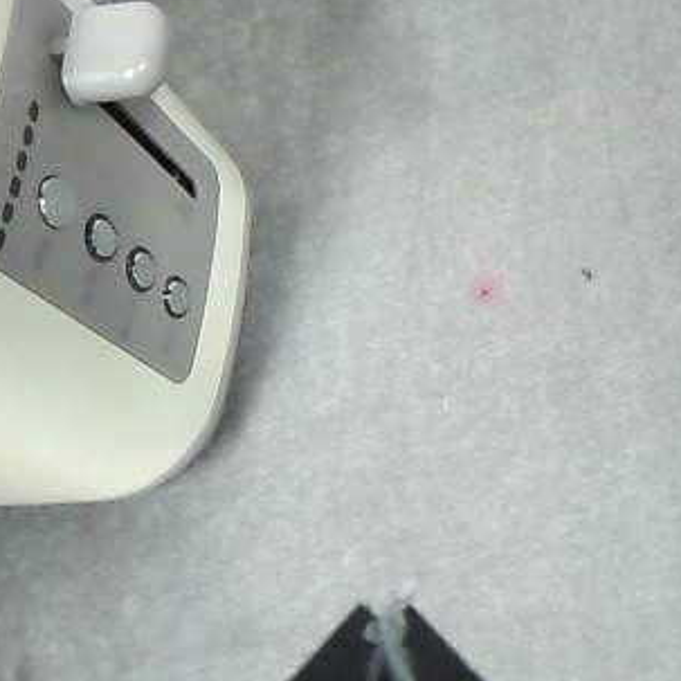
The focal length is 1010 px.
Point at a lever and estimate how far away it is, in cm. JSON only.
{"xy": [115, 52], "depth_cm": 26.5}
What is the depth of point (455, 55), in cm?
39.9
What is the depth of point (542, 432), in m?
0.342
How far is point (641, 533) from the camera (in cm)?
32.2
